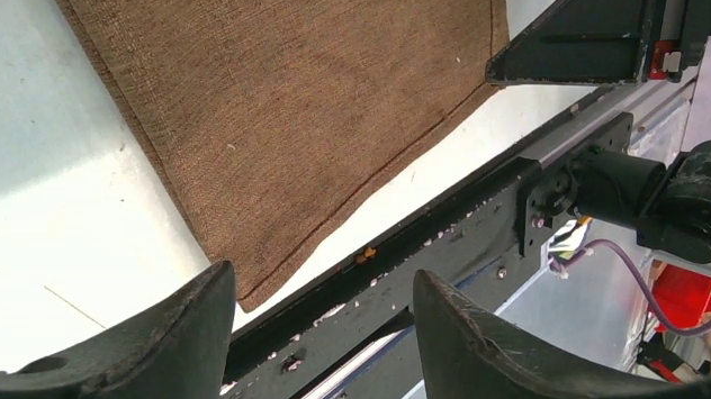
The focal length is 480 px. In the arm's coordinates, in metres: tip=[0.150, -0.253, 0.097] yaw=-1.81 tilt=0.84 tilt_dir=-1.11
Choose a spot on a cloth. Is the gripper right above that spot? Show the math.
Cloth: pixel (288, 63)
Going straight down, the gripper lands at: (202, 211)
Error right in the image ≈ 0.050 m
Error up in the image ≈ 0.057 m
Image right, in the arm's axes = (cos(yaw), sin(yaw)) = (cos(-1.81), sin(-1.81)) = (-0.237, -0.972)
Image up, in the arm's axes = (-sin(yaw), cos(yaw)) = (0.972, -0.237)
Move = error right · image right + error up · image up = 0.050 · (-0.237, -0.972) + 0.057 · (0.972, -0.237) = (0.044, -0.062) m
Goal = tip + move = (0.150, -0.253) + (0.044, -0.062) = (0.194, -0.315) m
Distance to move = √(0.044² + (-0.062)²) = 0.076 m
Lined up (within 0.02 m)? 0.076 ≥ 0.02, so no
